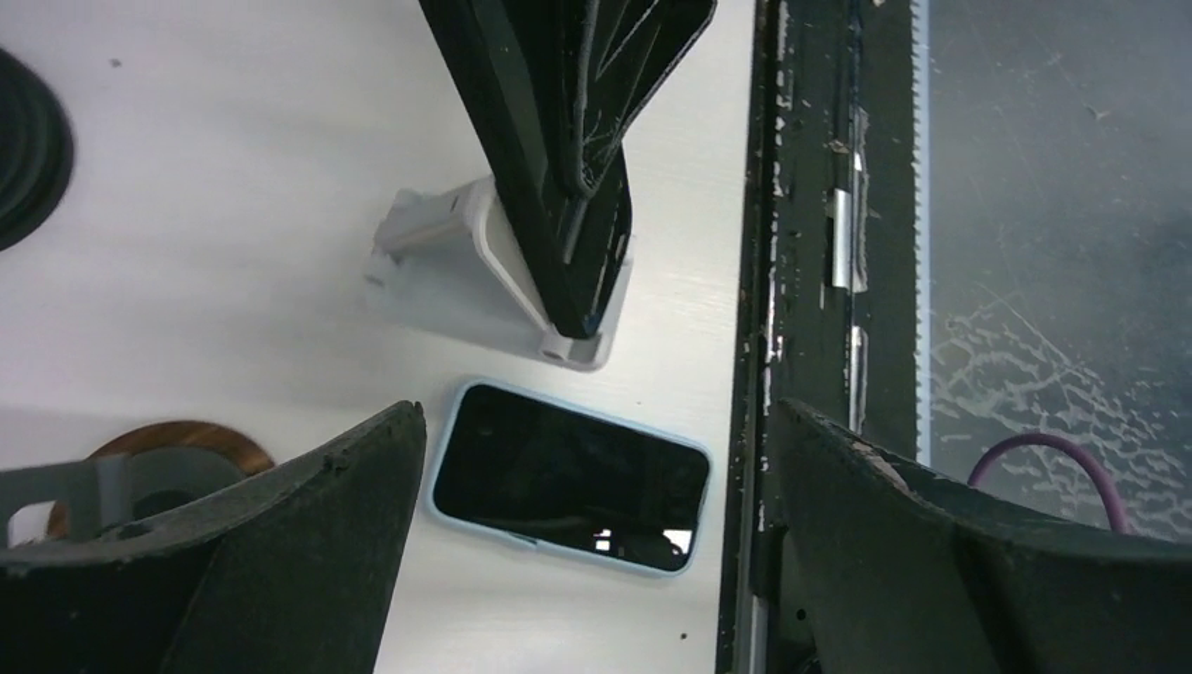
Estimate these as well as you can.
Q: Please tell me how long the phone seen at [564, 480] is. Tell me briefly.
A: That's around 0.147 m.
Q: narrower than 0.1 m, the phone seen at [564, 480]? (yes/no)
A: yes
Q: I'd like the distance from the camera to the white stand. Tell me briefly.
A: I'd estimate 0.328 m.
